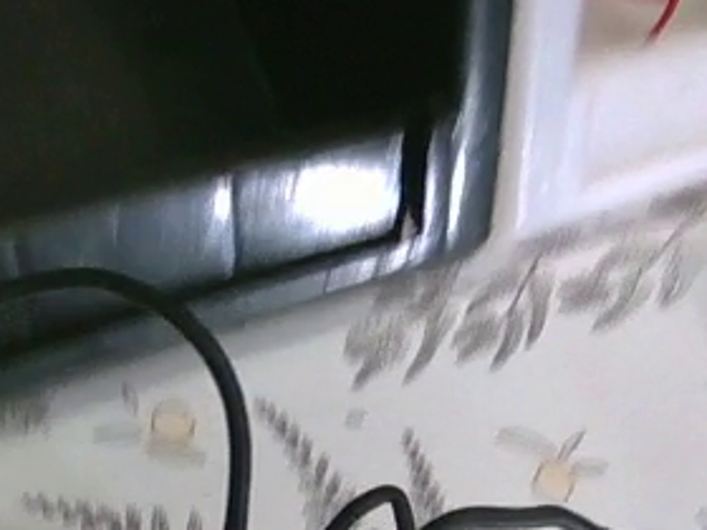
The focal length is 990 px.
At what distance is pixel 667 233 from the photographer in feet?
0.725

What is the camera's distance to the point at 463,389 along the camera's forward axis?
188 mm

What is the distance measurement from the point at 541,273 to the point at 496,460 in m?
0.042

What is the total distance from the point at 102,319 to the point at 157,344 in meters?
0.012

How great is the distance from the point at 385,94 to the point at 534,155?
2.5cm

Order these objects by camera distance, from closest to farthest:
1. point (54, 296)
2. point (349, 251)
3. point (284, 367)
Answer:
point (54, 296), point (349, 251), point (284, 367)

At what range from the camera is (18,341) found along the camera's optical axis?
0.129 metres

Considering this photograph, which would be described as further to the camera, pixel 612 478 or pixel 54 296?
pixel 612 478

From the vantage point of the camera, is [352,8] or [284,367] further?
[284,367]

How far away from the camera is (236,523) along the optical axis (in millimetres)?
160

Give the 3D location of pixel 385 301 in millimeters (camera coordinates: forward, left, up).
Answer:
(190, -6, -7)

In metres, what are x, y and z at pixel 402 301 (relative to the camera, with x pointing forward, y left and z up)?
(0.191, -0.009, -0.007)

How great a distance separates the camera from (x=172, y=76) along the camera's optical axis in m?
0.188

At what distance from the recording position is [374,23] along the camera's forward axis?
0.152 meters

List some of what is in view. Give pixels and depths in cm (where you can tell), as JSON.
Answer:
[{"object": "black cable", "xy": [225, 417]}, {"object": "black bin", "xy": [69, 238], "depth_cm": 12.8}]

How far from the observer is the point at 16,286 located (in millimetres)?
126

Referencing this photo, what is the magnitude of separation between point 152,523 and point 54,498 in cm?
1.7

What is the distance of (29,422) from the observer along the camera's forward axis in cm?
15.7
